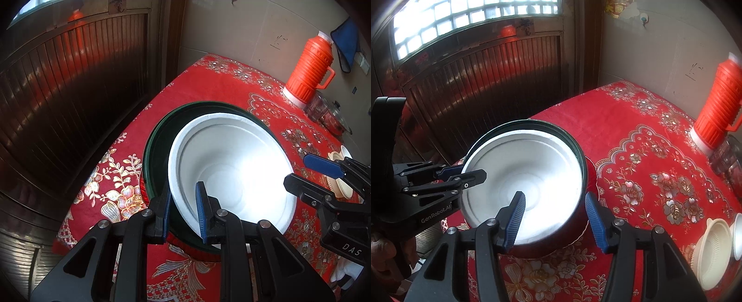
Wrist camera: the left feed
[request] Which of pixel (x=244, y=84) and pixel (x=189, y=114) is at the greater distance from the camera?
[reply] pixel (x=244, y=84)
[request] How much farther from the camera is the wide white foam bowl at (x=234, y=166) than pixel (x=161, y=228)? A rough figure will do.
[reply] 10 centimetres
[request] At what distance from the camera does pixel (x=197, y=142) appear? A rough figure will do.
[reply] 15 centimetres
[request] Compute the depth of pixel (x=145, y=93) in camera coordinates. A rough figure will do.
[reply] 64 centimetres
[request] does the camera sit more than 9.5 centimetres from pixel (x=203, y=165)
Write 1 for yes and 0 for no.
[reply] 1
